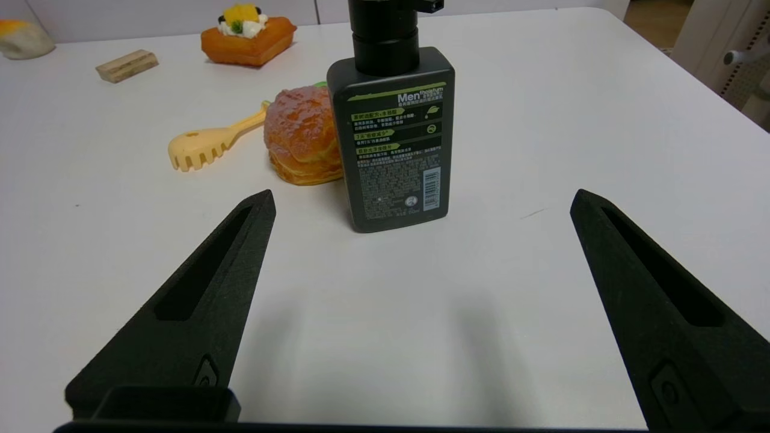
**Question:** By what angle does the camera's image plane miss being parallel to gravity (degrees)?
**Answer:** roughly 43 degrees

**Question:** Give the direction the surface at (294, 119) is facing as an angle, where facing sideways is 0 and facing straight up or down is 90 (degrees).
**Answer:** roughly 65 degrees

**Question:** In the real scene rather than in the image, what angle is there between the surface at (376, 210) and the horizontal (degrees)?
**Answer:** roughly 89 degrees

